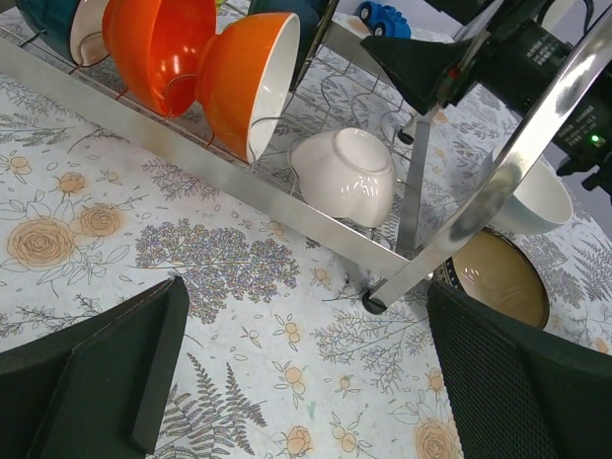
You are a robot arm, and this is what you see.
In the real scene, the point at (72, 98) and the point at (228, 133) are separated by 10.7 cm, point to point.
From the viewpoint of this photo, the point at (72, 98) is 29.0 cm away.
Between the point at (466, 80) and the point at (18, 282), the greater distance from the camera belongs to the point at (466, 80).
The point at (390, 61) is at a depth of 37.2 cm.
